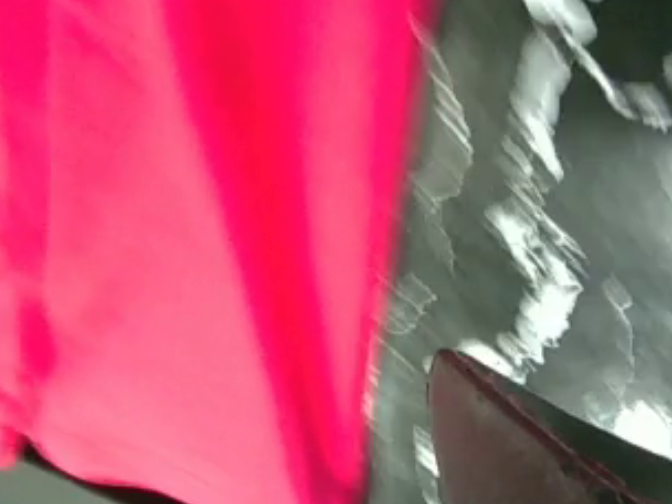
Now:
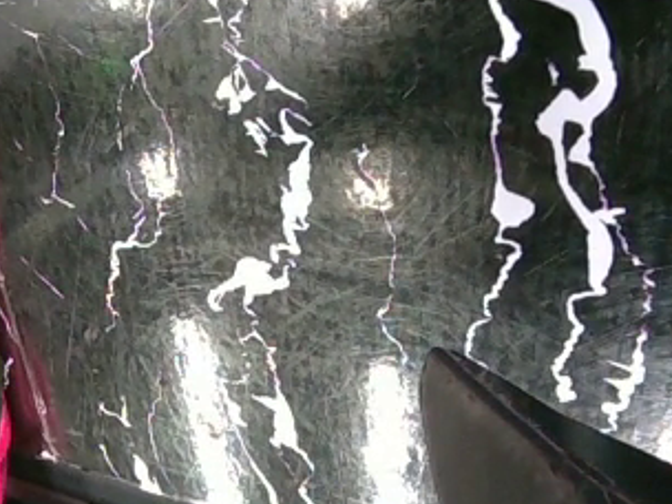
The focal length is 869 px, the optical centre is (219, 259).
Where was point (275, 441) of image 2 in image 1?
hidden
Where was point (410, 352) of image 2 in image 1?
hidden
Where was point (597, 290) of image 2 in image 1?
out of view
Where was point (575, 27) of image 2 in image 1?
out of view
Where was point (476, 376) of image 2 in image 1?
on the gripper
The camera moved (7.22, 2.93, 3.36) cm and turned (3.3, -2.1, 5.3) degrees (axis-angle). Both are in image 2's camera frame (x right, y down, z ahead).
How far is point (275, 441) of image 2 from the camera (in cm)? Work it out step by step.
Match in image 1: hidden, so can't triangulate
Depth ≈ 20.5 cm
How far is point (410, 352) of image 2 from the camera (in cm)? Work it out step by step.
Match in image 1: hidden, so can't triangulate
Depth ≈ 17.2 cm
